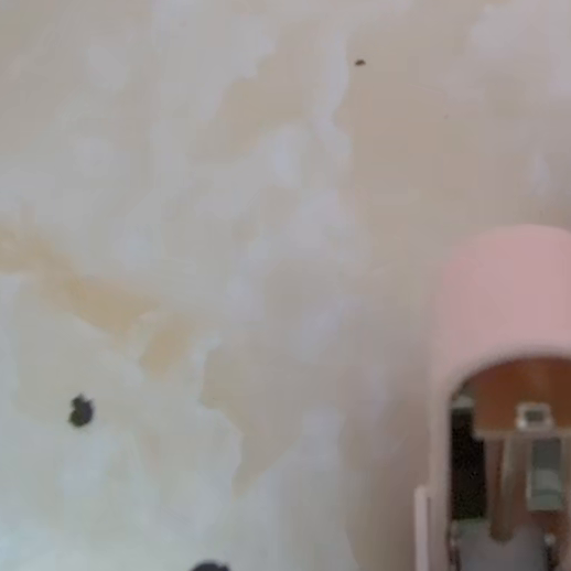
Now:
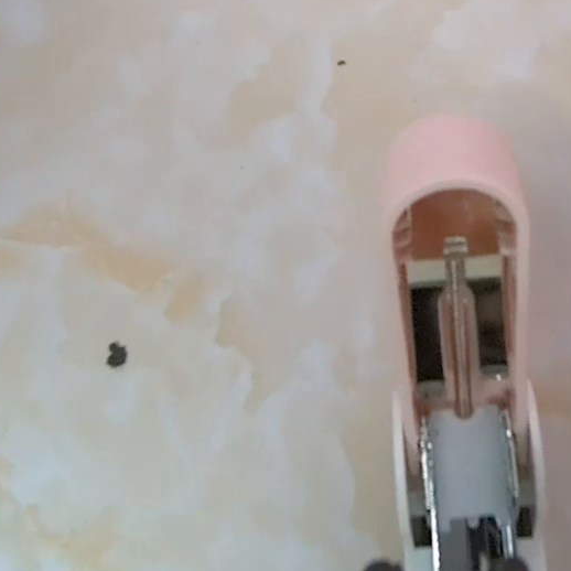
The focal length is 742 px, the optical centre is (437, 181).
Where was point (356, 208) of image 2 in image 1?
[372, 248]
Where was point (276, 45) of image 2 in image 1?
[281, 35]
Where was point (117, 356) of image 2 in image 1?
[81, 413]
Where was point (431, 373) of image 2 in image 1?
[473, 507]
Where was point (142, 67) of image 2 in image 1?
[118, 52]
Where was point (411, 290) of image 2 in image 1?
[466, 448]
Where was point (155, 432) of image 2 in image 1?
[127, 507]
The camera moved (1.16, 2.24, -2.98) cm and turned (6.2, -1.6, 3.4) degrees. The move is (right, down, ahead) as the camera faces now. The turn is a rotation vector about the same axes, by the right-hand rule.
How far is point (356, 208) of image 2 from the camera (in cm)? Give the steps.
In image 1: (372, 248)
Lens distortion: small
With the camera's turn undone = (372, 248) rotated by (-6.2, 1.6, -3.4) degrees = (399, 333)
Disparity in y = 333 - 208 = 125 px
Pixels from centre = 333 - 181 = 152 px
Depth = (focal length * move down - pixels from centre * move ahead) / disparity = (742 * 2.24 - 152 * (-2.98)) / 125 = (1662.08 - (-452.96)) / 125 = 2115.04 / 125 = 16.9 cm
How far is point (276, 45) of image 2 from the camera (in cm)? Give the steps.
In image 1: (281, 35)
Lens distortion: small, but non-square pixels can throw off triangulation
Estimated depth: about 18.9 cm
